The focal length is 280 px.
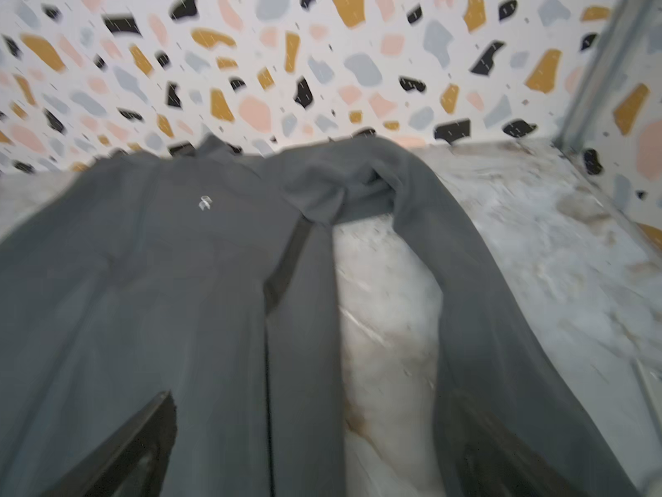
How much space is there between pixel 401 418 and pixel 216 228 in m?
0.27

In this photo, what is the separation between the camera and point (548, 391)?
19.1 centimetres

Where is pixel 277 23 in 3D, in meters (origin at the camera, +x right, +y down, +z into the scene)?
(-0.078, -0.301, 0.390)

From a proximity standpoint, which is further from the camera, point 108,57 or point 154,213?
point 108,57

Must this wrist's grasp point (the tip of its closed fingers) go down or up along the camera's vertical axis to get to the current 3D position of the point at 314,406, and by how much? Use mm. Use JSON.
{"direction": "down", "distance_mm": 61}

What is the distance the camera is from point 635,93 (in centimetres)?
36.8

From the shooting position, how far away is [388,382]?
0.23 meters

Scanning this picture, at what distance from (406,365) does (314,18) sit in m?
0.43

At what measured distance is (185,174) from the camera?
1.364 feet

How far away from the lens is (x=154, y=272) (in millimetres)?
285

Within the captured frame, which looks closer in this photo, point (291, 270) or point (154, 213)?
point (291, 270)

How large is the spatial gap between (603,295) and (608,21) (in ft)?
1.11

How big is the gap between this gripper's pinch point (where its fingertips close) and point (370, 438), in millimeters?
136

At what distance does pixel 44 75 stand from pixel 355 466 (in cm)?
71.3

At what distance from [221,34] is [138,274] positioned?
0.35 metres

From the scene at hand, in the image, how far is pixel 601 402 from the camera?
20.5 cm

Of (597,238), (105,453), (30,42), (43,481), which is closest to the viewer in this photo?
(105,453)

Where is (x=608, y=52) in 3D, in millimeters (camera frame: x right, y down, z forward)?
(351, -233, 377)

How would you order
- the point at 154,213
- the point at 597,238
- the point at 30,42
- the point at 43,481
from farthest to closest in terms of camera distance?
the point at 30,42, the point at 154,213, the point at 597,238, the point at 43,481

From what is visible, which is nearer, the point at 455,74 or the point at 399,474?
the point at 399,474

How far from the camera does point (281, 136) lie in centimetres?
49.7

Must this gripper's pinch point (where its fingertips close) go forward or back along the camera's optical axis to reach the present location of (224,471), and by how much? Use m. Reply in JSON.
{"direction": "forward", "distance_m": 0.088}

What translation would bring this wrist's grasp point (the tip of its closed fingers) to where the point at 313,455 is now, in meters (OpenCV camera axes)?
(-0.005, 0.082, 0.095)

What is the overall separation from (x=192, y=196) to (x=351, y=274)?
0.816ft

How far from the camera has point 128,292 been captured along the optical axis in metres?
0.26

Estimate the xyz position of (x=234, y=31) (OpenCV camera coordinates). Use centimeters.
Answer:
(-14.4, -30.0, 39.9)

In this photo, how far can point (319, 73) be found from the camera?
0.43m
